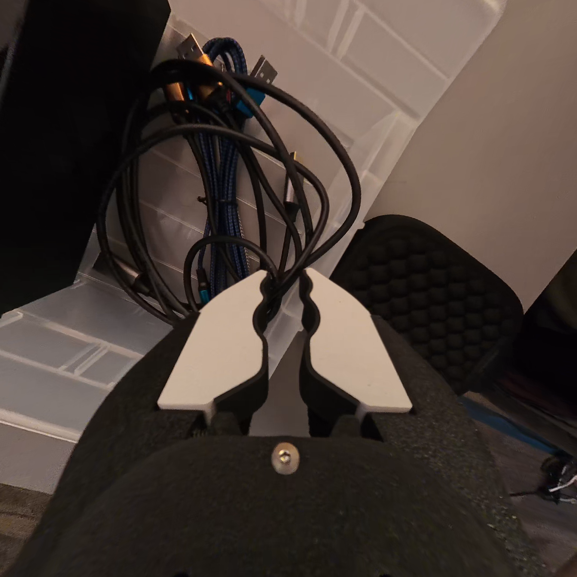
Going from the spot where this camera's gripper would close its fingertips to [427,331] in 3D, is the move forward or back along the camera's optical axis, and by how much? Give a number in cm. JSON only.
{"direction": "forward", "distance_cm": 6.2}

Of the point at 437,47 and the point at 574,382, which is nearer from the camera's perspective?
the point at 437,47

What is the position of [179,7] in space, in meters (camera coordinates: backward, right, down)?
(-0.144, -0.065, -0.167)

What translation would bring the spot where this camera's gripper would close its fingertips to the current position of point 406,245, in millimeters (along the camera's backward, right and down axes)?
(-40, 91, -24)

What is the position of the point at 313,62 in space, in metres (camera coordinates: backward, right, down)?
(-0.159, 0.016, -0.148)

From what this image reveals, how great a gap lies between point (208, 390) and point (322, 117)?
182 millimetres

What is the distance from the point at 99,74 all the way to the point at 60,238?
8.9 cm

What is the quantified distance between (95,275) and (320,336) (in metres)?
0.18

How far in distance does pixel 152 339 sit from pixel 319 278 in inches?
5.08

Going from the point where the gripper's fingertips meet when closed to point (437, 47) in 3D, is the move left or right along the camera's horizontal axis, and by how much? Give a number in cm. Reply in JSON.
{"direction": "right", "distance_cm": 5.9}

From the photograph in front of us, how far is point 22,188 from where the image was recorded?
106mm

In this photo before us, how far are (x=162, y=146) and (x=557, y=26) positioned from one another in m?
0.28

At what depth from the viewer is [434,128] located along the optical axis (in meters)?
0.18

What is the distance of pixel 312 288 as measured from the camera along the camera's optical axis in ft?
0.36

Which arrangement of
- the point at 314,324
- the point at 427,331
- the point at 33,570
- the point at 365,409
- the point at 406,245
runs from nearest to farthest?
1. the point at 33,570
2. the point at 365,409
3. the point at 314,324
4. the point at 406,245
5. the point at 427,331

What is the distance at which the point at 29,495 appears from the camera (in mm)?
1116

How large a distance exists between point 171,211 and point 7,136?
0.280 ft

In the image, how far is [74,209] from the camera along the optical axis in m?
0.14

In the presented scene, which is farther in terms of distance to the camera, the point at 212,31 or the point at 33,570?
the point at 212,31

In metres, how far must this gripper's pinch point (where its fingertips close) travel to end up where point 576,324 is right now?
0.45

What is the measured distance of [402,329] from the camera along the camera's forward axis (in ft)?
0.66

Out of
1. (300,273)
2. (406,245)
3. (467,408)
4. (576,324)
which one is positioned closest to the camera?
(300,273)

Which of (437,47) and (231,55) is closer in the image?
(437,47)

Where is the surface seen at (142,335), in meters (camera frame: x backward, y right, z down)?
(-0.168, -0.101, 0.033)

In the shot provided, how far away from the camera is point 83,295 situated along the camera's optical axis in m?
0.17

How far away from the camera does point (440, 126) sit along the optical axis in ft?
0.58

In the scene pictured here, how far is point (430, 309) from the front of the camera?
20.0cm
